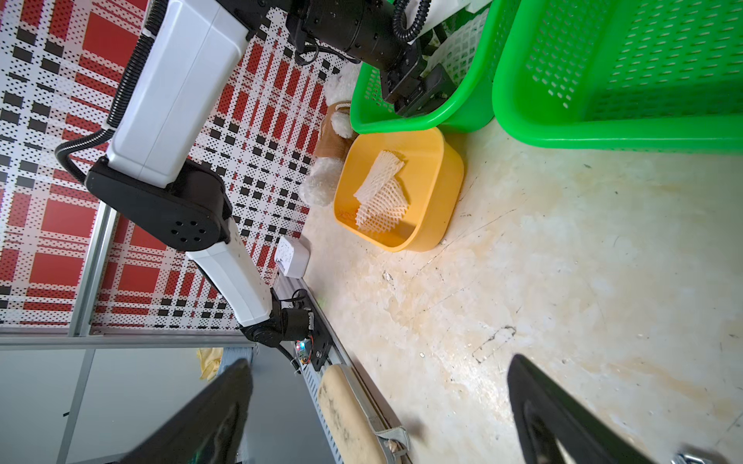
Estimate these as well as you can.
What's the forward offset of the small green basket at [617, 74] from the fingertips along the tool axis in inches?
8.5 inches
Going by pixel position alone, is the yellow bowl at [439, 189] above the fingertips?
yes
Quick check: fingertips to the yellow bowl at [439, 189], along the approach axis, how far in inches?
9.4 inches
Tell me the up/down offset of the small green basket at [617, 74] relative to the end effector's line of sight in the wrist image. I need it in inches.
up by 3.9 inches
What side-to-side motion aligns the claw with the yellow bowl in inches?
right by 3.0 inches
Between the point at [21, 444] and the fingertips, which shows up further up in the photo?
the fingertips
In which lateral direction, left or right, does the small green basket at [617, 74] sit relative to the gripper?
right
